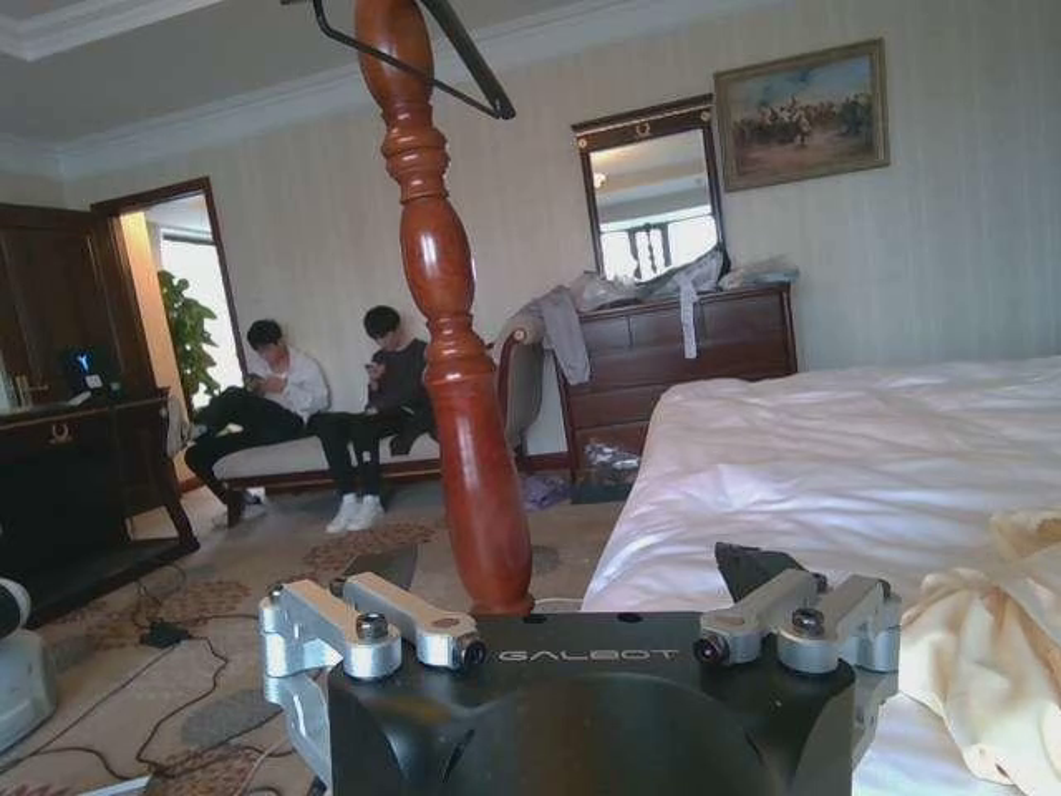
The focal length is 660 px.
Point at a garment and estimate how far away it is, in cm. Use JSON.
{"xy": [267, 423], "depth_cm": 376.6}
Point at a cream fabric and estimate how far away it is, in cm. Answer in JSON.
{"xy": [982, 634], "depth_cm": 35.2}
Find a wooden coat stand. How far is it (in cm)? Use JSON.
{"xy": [484, 504], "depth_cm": 76.1}
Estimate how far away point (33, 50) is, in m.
3.17
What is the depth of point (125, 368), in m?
4.43
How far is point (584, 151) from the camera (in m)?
3.58
